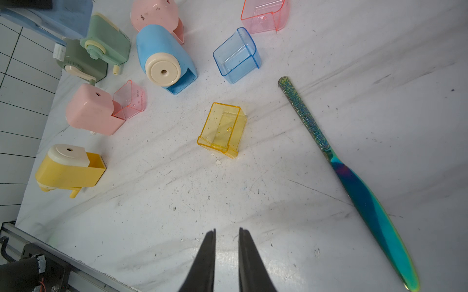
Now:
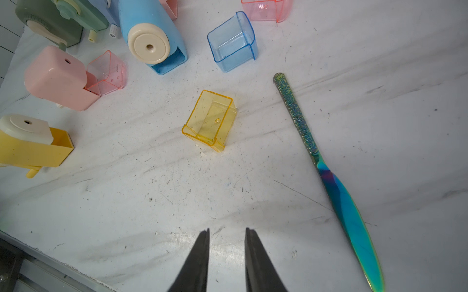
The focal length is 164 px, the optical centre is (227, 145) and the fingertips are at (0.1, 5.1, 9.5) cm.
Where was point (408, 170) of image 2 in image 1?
[429, 156]
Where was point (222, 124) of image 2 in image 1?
[233, 131]
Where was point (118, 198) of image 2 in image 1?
[146, 209]
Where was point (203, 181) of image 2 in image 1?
[221, 187]
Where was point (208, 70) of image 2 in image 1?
[217, 84]
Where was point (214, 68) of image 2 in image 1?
[222, 81]
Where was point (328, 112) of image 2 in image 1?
[336, 107]
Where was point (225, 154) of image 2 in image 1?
[239, 159]
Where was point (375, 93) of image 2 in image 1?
[383, 82]
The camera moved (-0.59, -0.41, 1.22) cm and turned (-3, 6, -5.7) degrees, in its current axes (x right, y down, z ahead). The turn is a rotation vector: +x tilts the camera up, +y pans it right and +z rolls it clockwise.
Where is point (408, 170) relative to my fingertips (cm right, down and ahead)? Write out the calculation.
In image 1: (429, 156)
Lens distortion: small
Without the rotation = (429, 156) rotated by (3, -6, 5.7) degrees = (388, 164)
Parallax in x = 388 - 408 = -20 px
Pixels from centre = 388 - 227 = 161 px
Depth = (focal length * move right - pixels from centre * move ahead) / parallax = (164 * (-0.59) - 161 * 1.22) / (-20) = (-96.76 - 196.42) / (-20) = -293.18 / (-20) = 14.7 cm
Right of the camera: about 16.3 cm
Down from the camera: about 2.1 cm
Offset = (right, down, depth) - fingertips = (16.3, 2.1, 14.7) - (0.1, 5.1, 9.5) = (16.2, -3.0, 5.2) cm
Is that point where the fingertips would close? no
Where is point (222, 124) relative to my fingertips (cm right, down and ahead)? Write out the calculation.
In image 1: (233, 131)
Lens distortion: small
Without the rotation = (233, 131) rotated by (3, -6, 5.7) degrees = (218, 122)
Parallax in x = 218 - 222 = -4 px, too small to triangulate
Depth: about 19.1 cm
Right of the camera = (x - centre x) * depth / focal length = (222 - 227) * 19.1 / 164 = -0.6 cm
Down from the camera = (y - centre y) * depth / focal length = (124 - 145) * 19.1 / 164 = -2.4 cm
Offset = (right, down, depth) - fingertips = (-0.6, -2.4, 19.1) - (0.1, 5.1, 9.5) = (-0.7, -7.5, 9.6) cm
Is that point where the fingertips would close? no
